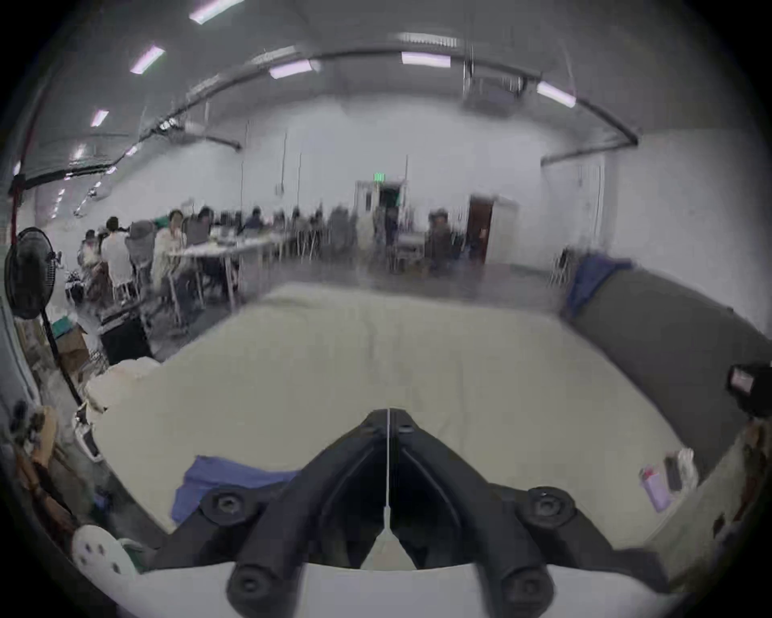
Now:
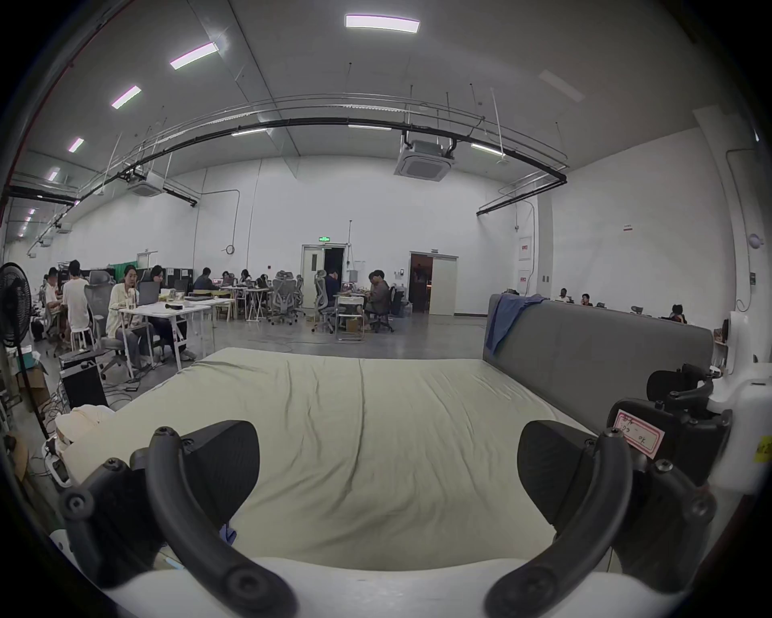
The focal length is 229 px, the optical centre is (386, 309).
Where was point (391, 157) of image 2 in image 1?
[453, 93]
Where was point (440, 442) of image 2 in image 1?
[541, 402]
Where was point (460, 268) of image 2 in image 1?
[521, 217]
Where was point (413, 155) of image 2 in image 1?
[478, 93]
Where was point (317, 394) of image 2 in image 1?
[402, 338]
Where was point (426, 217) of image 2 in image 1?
[488, 160]
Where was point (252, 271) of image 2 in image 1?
[303, 210]
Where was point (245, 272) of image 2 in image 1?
[296, 211]
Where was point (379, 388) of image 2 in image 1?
[466, 334]
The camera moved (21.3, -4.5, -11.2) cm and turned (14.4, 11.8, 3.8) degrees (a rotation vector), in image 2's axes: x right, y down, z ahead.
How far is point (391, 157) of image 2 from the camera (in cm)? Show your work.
Match in image 1: (453, 93)
Lens distortion: too large to triangulate
Depth by eye ~ 672.5 cm
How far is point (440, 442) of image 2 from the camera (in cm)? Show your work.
Match in image 1: (541, 402)
Lens distortion: too large to triangulate
Depth by eye ~ 70.7 cm
